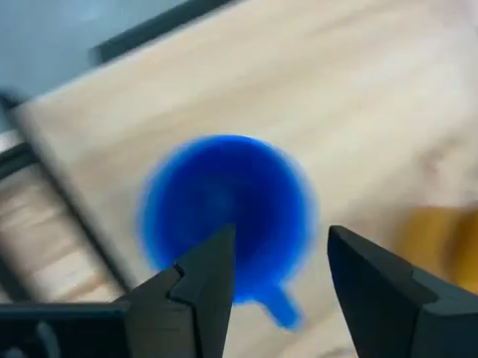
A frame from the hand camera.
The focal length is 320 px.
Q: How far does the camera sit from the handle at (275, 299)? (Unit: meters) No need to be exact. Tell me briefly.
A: The camera is separated from the handle at (275, 299) by 0.18 meters.
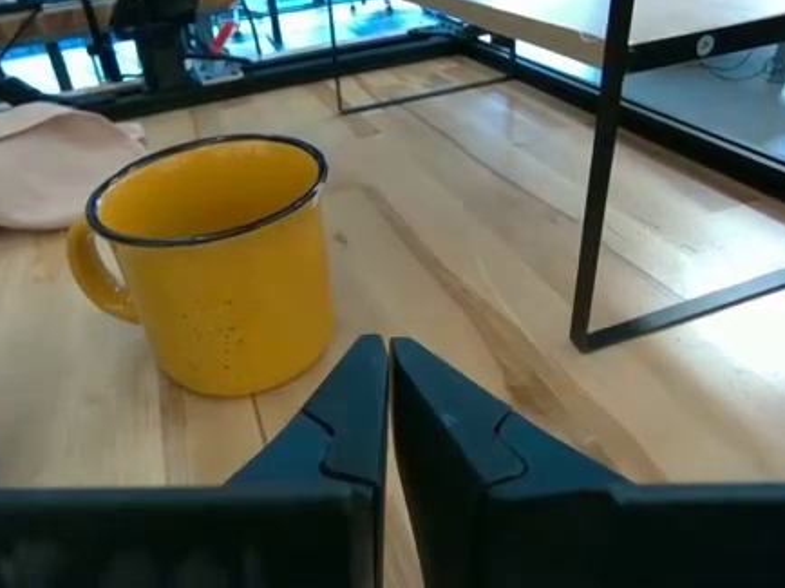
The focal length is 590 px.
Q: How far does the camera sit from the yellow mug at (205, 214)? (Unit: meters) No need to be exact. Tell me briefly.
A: The camera is separated from the yellow mug at (205, 214) by 0.32 meters.
